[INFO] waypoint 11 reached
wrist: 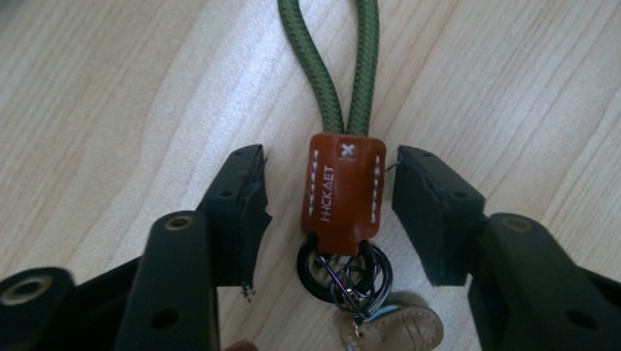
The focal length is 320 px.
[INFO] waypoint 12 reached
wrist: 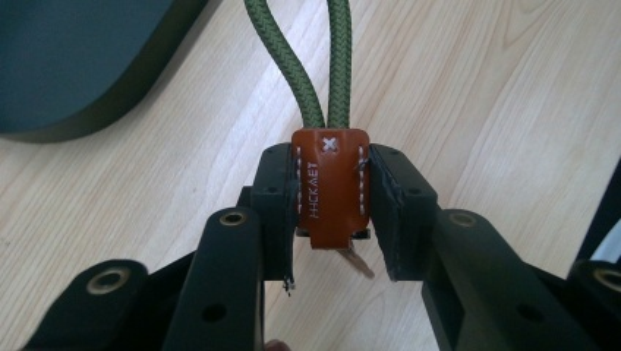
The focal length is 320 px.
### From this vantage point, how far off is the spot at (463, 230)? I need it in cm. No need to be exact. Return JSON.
{"result_cm": 7}

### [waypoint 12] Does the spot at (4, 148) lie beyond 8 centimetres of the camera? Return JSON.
{"result": true}

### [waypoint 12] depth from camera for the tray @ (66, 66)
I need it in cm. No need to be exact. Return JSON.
{"result_cm": 20}

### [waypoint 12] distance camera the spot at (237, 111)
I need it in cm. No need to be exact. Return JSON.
{"result_cm": 20}

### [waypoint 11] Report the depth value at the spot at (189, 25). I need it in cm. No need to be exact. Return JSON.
{"result_cm": 11}

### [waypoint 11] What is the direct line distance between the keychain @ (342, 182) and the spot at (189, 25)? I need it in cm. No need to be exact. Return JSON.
{"result_cm": 7}

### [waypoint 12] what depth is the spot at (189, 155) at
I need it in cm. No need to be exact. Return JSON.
{"result_cm": 20}

